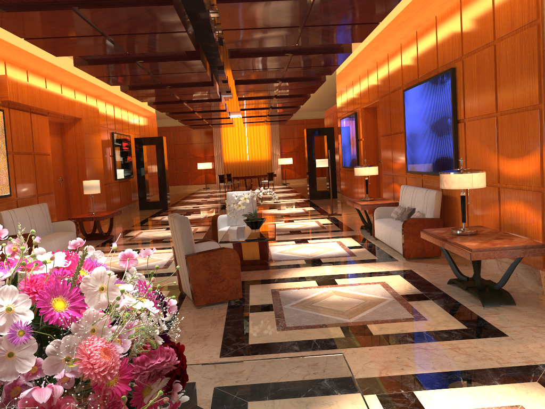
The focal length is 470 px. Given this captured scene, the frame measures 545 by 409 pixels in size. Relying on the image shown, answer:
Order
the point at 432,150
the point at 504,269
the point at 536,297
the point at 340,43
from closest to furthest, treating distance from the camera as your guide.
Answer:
the point at 536,297 < the point at 504,269 < the point at 432,150 < the point at 340,43

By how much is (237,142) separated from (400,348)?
80.8 feet

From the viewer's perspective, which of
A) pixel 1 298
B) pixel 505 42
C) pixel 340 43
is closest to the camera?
pixel 1 298

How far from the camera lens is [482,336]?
3774mm

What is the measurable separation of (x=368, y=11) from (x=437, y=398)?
461 cm

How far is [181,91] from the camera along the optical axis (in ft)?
38.1

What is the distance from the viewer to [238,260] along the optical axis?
5014 millimetres

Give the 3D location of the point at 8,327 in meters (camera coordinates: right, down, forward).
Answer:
(-0.44, 0.24, 0.79)

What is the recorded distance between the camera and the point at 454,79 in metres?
6.27

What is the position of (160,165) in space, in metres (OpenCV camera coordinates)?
(-3.86, -0.70, 16.24)

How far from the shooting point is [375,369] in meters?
3.30

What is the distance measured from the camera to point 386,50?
9355 mm

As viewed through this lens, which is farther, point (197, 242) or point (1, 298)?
point (197, 242)

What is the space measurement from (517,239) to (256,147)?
934 inches

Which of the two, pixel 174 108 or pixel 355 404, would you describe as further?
pixel 174 108

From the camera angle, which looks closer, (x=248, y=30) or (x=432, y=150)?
(x=248, y=30)

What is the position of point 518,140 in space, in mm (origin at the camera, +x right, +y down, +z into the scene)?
(2556, -470, 4896)

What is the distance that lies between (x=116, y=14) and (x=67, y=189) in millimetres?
6981

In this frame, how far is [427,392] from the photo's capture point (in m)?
2.94

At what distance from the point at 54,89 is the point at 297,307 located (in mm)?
7987

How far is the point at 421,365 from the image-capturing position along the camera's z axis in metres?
3.32

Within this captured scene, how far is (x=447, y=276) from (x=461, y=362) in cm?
242

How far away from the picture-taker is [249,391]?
156cm
